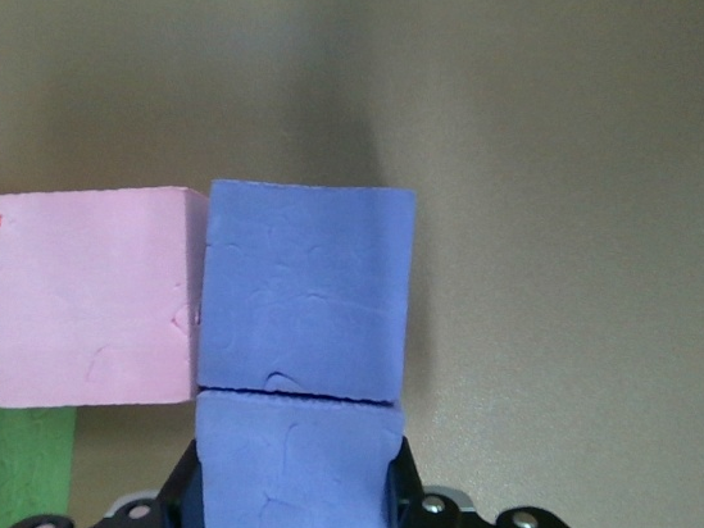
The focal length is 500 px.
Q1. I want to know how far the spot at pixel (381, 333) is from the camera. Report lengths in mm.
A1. 138

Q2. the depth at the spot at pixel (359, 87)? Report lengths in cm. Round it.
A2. 20

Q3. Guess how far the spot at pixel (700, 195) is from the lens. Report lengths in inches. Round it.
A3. 8

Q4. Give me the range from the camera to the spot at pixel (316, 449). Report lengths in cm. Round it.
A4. 13

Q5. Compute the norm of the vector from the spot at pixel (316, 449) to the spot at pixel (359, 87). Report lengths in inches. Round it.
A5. 6

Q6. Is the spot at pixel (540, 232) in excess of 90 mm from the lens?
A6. yes

